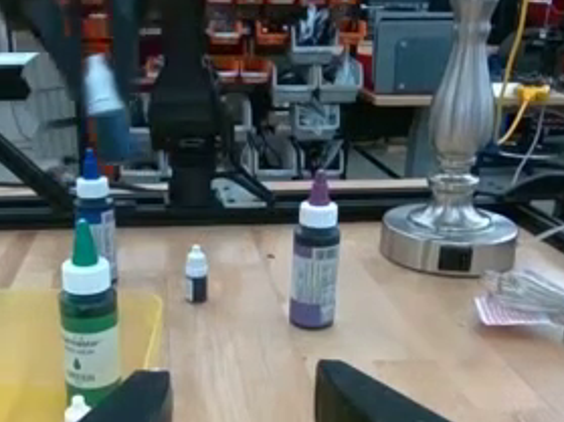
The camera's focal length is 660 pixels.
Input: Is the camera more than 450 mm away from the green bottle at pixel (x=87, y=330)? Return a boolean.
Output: false
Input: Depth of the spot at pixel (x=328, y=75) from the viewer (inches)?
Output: 90.9 in
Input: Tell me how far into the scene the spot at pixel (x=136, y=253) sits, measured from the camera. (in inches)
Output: 25.5 in
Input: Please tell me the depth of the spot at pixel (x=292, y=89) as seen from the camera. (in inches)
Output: 88.6 in
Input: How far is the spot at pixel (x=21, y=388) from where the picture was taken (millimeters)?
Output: 398 mm
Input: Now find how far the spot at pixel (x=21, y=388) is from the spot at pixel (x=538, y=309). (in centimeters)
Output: 38.3 cm
